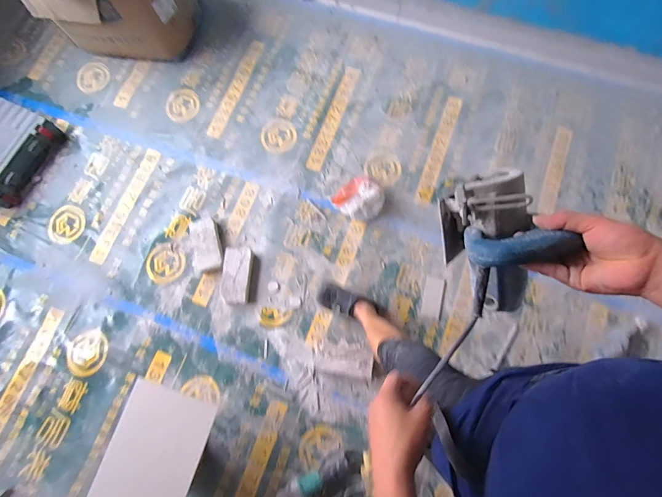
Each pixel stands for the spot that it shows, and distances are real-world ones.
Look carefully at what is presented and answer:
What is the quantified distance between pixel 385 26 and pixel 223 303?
1.45m

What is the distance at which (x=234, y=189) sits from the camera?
148.0cm

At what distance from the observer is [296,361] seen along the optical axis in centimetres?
129.9

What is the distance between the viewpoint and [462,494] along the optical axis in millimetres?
497

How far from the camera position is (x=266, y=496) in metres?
1.21

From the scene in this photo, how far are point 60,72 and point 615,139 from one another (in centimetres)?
256.9

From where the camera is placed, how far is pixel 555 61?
1.53 metres

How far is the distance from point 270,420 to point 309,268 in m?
0.58

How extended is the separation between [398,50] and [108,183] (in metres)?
1.44

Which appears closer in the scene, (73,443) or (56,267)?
(73,443)

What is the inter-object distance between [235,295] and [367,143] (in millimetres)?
843

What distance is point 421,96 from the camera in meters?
1.54

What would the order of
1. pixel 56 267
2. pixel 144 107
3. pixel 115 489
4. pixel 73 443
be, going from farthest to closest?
1. pixel 144 107
2. pixel 56 267
3. pixel 73 443
4. pixel 115 489

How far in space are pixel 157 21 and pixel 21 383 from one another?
1.55 metres

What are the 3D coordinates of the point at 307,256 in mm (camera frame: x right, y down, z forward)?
(-97, 32, 1416)

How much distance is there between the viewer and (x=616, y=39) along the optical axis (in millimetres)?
1453

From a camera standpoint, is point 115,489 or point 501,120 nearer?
point 115,489

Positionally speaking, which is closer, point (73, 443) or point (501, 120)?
point (73, 443)

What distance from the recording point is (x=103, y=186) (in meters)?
1.52

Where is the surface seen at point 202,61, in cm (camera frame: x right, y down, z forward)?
(-60.4, -87.7, 161.3)

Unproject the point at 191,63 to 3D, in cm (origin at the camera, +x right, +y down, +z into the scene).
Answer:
(-65.4, -86.4, 161.0)

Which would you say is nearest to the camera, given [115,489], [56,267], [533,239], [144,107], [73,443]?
[533,239]

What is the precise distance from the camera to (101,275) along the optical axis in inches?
55.87
